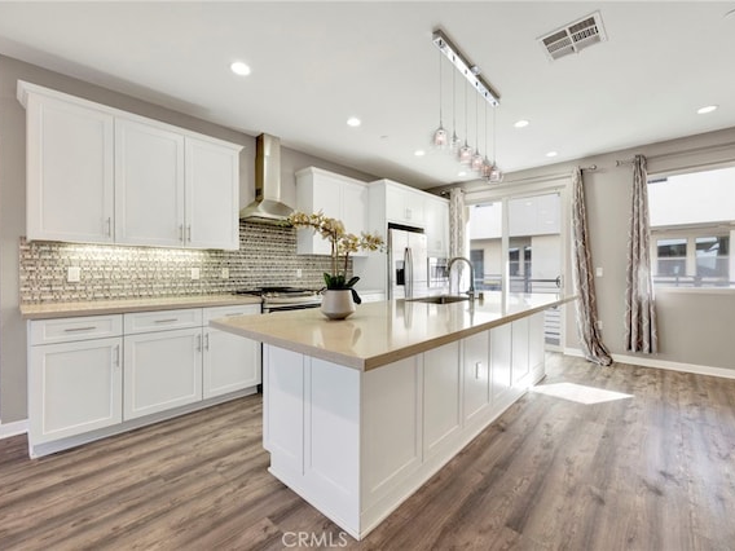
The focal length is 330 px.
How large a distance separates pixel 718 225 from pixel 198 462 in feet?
17.9

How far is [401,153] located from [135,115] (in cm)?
277

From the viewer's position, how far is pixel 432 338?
1178 mm

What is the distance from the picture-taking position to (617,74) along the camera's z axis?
8.08ft

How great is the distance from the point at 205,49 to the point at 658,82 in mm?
3411

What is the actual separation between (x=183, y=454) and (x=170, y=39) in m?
2.64

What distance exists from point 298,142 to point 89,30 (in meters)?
2.03

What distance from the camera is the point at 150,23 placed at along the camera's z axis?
205cm

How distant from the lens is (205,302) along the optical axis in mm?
2749

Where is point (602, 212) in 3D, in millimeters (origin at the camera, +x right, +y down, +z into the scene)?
(3077, -817, 4246)

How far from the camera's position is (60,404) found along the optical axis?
216 centimetres

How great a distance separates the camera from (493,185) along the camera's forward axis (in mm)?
5178

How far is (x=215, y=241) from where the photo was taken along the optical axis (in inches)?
125

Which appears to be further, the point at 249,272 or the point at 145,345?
the point at 249,272

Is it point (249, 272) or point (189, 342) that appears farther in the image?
point (249, 272)

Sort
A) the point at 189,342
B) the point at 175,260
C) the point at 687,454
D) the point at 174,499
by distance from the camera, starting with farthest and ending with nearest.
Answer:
the point at 175,260 > the point at 189,342 > the point at 687,454 > the point at 174,499

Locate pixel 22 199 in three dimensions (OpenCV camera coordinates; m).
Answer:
(-2.45, -0.54, 2.46)

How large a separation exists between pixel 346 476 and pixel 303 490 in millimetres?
378

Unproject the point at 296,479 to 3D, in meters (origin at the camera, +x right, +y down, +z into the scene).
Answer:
(-0.36, 1.05, 1.72)

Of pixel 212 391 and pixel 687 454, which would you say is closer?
pixel 687 454

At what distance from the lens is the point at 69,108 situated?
2389mm

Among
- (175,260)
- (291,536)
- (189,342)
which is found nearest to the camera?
(291,536)

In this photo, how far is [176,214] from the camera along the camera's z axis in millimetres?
2927
